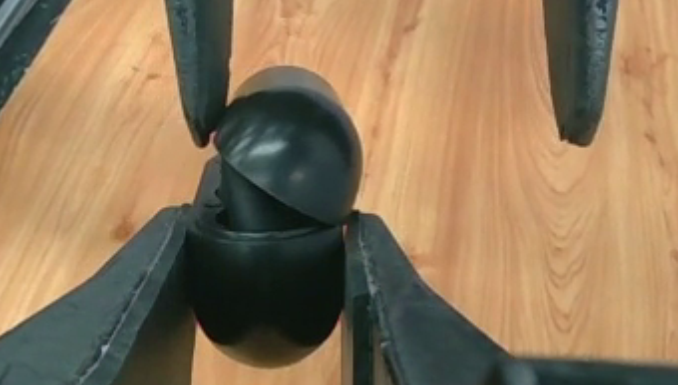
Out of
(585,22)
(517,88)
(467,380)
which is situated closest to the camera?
(467,380)

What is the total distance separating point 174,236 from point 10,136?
1.570 feet

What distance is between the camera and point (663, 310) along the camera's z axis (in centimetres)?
52.5

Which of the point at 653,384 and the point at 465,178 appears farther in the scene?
the point at 465,178

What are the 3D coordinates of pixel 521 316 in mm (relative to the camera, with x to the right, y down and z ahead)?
(106, 71, 514)

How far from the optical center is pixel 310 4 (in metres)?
0.663

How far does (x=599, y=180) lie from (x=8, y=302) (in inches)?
15.01

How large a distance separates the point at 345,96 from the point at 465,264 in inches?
6.00

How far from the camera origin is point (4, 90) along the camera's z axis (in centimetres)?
58.7

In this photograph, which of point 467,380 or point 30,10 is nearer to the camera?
point 467,380

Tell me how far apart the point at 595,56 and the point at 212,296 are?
70mm

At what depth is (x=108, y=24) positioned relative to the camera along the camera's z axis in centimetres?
63.2

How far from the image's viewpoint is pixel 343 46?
63.9cm

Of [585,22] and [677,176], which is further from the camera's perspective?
[677,176]

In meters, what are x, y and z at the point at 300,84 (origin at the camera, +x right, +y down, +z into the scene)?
(-0.006, -0.017, 0.135)

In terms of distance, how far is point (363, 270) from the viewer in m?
0.111

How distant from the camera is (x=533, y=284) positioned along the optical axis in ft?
1.734

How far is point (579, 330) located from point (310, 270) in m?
0.422

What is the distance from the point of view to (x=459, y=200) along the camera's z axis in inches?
22.10

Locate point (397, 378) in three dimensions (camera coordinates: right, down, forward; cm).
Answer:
(0.5, 1.6, 7.7)

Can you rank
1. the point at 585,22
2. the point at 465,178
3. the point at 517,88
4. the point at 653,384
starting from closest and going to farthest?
the point at 653,384 → the point at 585,22 → the point at 465,178 → the point at 517,88

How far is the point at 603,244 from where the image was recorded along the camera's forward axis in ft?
1.801

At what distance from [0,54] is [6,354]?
0.577 metres
